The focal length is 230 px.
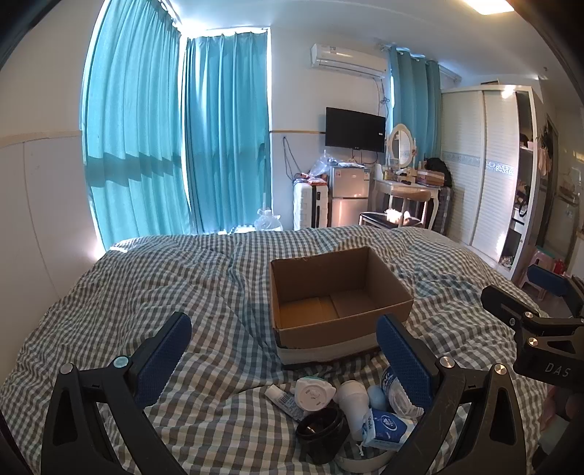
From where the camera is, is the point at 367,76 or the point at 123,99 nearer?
the point at 123,99

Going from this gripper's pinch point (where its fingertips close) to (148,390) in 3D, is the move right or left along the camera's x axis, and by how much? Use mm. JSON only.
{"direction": "left", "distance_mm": 49}

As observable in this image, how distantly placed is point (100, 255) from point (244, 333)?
835 millimetres

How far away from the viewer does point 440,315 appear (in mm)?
347

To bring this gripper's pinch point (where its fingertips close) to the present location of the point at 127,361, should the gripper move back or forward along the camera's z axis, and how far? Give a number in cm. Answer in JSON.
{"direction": "back", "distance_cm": 7.0}

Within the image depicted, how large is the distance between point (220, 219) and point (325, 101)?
180.0 centimetres

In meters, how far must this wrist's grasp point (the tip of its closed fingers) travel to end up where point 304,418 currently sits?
0.197

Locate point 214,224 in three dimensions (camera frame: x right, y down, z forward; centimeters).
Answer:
(-80.8, -31.3, 253.0)

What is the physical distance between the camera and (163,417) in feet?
0.577

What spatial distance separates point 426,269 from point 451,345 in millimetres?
303

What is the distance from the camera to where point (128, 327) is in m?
0.351

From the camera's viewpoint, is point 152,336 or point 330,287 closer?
point 152,336

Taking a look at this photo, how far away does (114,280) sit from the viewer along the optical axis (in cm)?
48.9

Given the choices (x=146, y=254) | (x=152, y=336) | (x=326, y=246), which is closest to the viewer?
(x=152, y=336)

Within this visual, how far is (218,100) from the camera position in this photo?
1.944 m

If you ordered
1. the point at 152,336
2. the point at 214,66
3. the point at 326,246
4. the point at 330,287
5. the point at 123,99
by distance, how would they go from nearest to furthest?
the point at 152,336
the point at 330,287
the point at 326,246
the point at 123,99
the point at 214,66

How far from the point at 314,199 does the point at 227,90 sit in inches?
60.54

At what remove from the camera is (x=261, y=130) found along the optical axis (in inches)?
86.30

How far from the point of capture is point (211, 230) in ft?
8.401

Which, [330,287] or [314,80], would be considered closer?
[330,287]

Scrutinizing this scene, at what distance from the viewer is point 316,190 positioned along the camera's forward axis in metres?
2.005

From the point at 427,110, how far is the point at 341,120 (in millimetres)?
1332

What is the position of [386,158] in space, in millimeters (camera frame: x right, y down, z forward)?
(1196, -1071, 2262)

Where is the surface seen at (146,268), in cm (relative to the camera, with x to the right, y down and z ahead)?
(-35.1, 4.5, 49.9)

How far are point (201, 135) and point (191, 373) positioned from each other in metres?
2.420

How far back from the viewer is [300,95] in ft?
6.497

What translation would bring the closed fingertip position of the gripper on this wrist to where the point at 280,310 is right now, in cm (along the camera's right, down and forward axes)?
(-0.5, 9.3, 34.2)
